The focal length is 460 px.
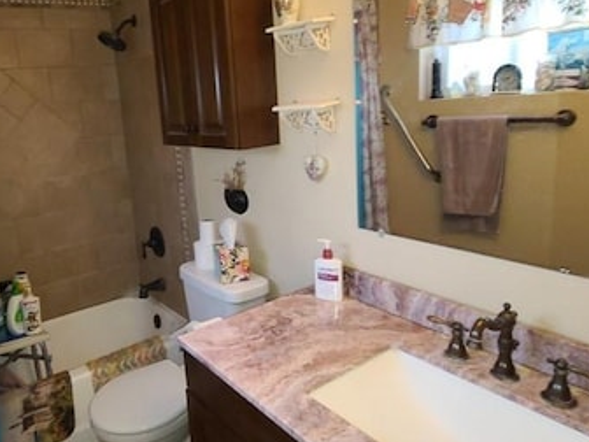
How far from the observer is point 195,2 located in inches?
59.4

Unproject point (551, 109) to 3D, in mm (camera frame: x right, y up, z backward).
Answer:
(503, 235, -1074)

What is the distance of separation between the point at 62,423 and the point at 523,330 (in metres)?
1.81

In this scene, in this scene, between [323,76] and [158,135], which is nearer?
[323,76]

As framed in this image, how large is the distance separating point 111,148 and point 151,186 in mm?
412

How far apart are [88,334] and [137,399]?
1132 mm

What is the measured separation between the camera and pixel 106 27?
2.46 m

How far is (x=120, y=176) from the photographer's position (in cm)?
269

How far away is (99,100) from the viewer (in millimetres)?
2522

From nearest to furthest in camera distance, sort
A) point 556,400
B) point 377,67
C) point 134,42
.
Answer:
1. point 556,400
2. point 377,67
3. point 134,42

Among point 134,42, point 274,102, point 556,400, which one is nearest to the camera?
point 556,400

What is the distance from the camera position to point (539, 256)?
116cm

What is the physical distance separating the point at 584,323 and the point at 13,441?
2.01 meters

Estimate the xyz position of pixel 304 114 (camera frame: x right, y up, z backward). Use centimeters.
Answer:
(2, 35, -153)

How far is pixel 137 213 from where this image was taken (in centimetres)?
272

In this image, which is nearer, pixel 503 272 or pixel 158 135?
pixel 503 272

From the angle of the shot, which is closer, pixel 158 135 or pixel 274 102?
pixel 274 102

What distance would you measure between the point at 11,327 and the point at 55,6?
1717mm

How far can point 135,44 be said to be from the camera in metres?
2.30

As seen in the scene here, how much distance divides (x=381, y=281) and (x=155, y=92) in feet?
4.99

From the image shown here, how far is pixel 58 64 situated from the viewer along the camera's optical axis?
7.63 ft

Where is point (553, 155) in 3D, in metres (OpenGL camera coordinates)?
(0.51, 0.14, -1.10)

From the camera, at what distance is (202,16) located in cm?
150
